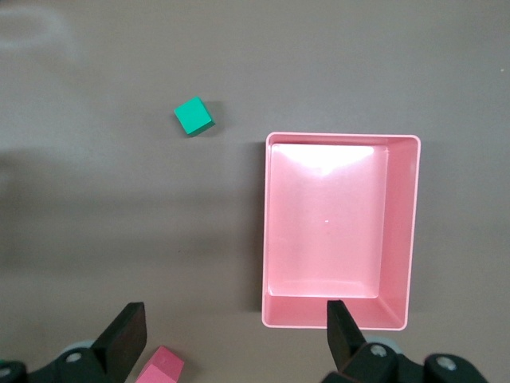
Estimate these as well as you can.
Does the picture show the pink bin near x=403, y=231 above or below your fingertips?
Above.
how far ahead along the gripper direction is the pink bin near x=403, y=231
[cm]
Roughly 34.9 centimetres.
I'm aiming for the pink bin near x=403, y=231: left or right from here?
Right.
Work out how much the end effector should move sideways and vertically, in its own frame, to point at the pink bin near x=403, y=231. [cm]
Right 26.2 centimetres, down 4.7 centimetres.
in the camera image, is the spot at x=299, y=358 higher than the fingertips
No.
